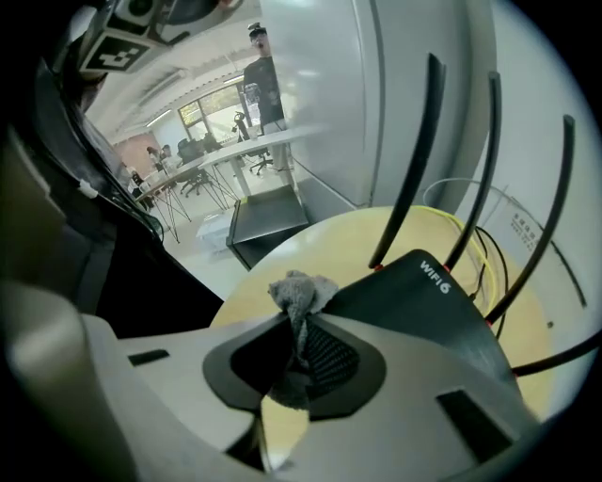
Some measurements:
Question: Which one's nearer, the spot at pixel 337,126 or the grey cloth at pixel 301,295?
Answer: The grey cloth at pixel 301,295.

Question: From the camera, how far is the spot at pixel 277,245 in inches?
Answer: 27.2 inches.

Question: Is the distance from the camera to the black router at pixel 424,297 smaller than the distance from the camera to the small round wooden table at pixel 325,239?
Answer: Yes.

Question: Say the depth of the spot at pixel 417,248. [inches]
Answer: 7.6 inches.

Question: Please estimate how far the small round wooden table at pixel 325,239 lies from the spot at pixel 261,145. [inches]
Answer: 29.8 inches.

